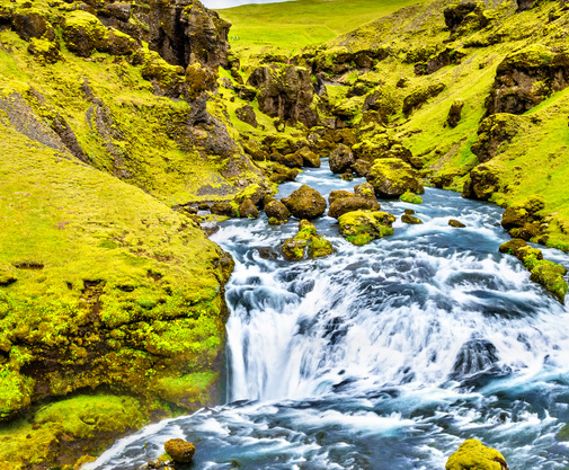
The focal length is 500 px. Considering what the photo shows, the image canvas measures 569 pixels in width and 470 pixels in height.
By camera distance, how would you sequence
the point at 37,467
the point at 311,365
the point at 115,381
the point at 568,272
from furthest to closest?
the point at 568,272 > the point at 311,365 > the point at 115,381 > the point at 37,467

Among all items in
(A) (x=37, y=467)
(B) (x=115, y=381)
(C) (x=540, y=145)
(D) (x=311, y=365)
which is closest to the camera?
(A) (x=37, y=467)

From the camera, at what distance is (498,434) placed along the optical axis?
22008 millimetres

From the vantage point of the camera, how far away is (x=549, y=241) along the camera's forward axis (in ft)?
148

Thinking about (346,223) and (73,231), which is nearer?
(73,231)

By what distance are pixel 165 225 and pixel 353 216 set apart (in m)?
18.8

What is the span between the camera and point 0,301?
81.2ft

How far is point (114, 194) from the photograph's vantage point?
1494 inches

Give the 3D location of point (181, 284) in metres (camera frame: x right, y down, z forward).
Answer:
(-5.93, 3.14, 30.54)

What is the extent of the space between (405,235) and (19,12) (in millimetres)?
47260

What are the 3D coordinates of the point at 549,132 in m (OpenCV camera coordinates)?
(34.68, -13.04, 65.01)

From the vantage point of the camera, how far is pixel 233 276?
36.6 metres

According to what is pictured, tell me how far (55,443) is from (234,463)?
7.63 meters

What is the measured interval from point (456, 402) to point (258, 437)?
10.8 metres

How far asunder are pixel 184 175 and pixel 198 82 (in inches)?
583

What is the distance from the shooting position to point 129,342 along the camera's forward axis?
26.2m

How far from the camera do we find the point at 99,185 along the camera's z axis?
3864 cm

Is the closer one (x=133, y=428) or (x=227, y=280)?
(x=133, y=428)

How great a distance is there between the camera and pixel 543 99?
7356cm

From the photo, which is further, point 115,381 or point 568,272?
point 568,272

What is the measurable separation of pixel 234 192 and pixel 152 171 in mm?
8724

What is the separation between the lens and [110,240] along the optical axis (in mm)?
32078

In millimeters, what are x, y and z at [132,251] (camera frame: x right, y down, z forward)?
(-8944, 1263, 31506)
